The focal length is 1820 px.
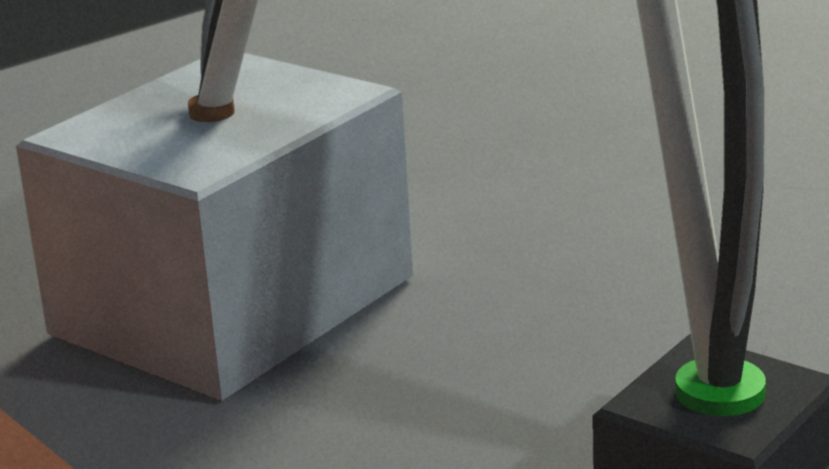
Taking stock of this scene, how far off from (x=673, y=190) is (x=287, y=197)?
0.473 feet

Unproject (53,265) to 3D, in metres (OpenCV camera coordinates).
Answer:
(-0.131, 0.011, 0.661)

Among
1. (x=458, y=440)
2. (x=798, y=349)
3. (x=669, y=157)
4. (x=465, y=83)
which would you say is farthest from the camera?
(x=465, y=83)

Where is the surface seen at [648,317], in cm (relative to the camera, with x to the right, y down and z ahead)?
(8.6, 3.0, 67.1)

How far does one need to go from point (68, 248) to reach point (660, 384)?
0.724 feet

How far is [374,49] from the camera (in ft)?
3.082

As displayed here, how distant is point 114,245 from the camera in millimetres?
634

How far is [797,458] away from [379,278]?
0.195m

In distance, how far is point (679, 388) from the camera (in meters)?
0.558

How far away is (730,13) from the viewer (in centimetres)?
53.0

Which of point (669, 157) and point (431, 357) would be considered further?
point (431, 357)

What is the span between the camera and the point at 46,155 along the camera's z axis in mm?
638

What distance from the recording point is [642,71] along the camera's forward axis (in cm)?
89.1

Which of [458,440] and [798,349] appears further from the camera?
[798,349]

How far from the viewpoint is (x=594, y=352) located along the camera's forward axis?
65.0cm

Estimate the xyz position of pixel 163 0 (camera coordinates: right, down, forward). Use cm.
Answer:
(-52.9, -49.4, 383.3)

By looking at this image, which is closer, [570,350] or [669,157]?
[669,157]

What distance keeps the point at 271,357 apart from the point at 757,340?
17.4 centimetres

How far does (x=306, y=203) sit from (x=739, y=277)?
0.556ft

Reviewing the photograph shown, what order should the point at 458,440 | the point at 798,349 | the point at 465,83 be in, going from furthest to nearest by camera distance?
the point at 465,83 → the point at 798,349 → the point at 458,440

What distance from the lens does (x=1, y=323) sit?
2.276ft

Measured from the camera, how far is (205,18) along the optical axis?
0.672m

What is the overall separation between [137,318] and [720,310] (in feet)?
0.694
